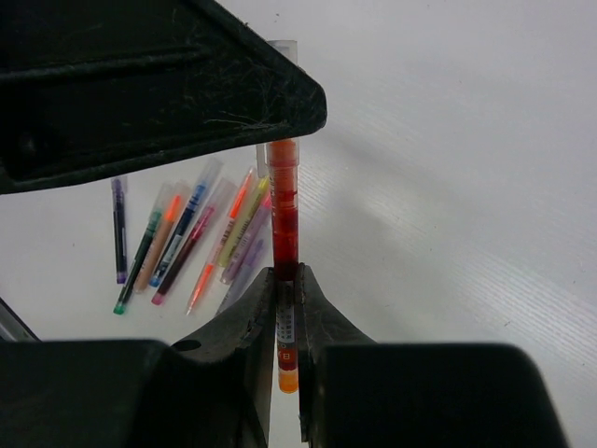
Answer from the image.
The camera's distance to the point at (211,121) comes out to 9.9 centimetres.
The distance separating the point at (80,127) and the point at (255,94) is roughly 4.5 centimetres.
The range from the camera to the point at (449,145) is 30.4 centimetres.
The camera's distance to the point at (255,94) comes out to 9.9 centimetres.
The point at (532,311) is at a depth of 27.0 centimetres.
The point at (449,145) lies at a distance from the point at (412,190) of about 4.8 centimetres.
